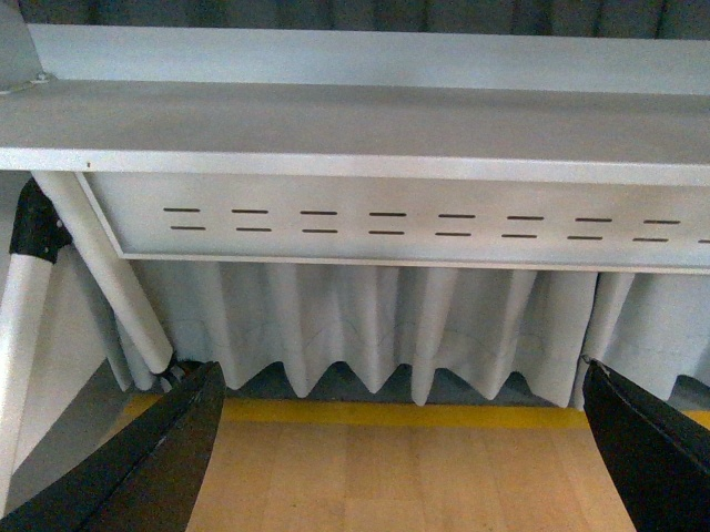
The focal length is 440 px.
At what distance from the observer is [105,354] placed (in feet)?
2.43

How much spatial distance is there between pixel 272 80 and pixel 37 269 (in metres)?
0.36

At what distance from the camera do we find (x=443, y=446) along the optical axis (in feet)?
2.45

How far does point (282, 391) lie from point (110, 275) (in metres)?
0.39

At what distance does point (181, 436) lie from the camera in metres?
0.08

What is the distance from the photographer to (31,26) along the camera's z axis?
1.664ft

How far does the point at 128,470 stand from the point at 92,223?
0.53 metres

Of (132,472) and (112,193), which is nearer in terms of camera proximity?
(132,472)

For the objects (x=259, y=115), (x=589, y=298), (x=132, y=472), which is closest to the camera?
(x=132, y=472)

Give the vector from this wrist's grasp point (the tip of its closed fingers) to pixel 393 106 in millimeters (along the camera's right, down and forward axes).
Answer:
(34, -206, 392)

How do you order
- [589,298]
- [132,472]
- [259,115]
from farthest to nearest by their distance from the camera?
[589,298] → [259,115] → [132,472]

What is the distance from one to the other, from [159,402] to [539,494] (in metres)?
0.75

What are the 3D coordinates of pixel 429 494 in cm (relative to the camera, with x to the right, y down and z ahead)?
(11.7, 34.5, 68.2)

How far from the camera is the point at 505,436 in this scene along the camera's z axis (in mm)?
759

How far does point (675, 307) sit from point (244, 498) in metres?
0.74

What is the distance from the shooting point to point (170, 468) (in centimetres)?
7.6

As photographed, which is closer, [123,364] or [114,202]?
[114,202]

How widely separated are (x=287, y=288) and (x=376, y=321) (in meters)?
0.16

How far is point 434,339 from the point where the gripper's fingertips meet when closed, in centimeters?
65.7

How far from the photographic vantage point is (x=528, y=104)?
0.51 meters

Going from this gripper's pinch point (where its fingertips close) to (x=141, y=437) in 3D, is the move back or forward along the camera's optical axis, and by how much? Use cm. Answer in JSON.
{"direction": "back", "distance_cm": 2.8}

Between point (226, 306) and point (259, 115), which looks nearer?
point (259, 115)

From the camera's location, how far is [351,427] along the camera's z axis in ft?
2.51

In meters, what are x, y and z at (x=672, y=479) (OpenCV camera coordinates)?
(0.053, 0.035, 0.073)

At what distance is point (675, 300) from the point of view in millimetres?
691

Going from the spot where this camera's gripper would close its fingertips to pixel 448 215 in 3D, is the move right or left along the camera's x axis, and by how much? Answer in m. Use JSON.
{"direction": "right", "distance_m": 0.101}

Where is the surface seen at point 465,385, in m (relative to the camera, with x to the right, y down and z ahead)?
(0.207, 0.211, 0.826)
